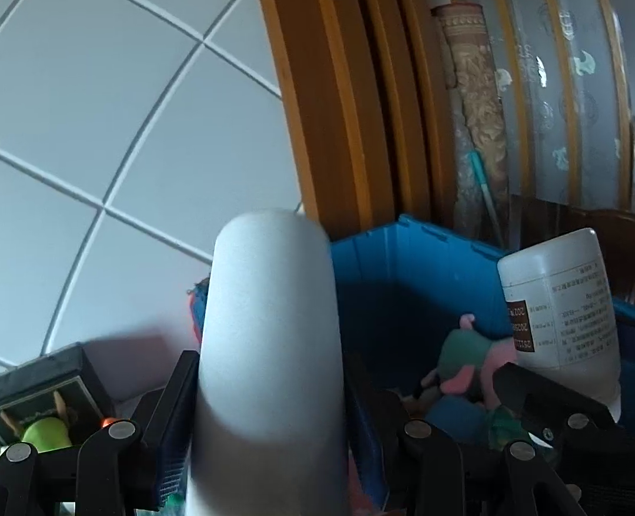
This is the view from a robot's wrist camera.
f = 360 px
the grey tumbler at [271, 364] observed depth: 89 millimetres
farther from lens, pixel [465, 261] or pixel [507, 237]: Pixel [507, 237]
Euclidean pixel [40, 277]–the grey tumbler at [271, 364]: 744 millimetres
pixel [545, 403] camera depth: 93 millimetres
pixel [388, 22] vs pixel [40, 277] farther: Pixel [388, 22]
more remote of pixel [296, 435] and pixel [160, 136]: Pixel [160, 136]
